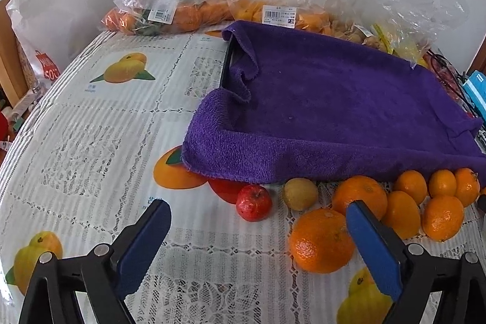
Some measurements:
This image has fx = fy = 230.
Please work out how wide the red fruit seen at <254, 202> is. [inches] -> Roughly 0.9 inches
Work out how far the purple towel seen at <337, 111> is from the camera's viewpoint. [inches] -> Roughly 9.1 inches
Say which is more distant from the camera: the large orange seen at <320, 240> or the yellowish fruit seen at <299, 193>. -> The yellowish fruit
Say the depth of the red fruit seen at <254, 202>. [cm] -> Roughly 13.9 centimetres
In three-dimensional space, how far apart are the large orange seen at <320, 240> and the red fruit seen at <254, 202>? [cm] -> Roughly 4.7 centimetres
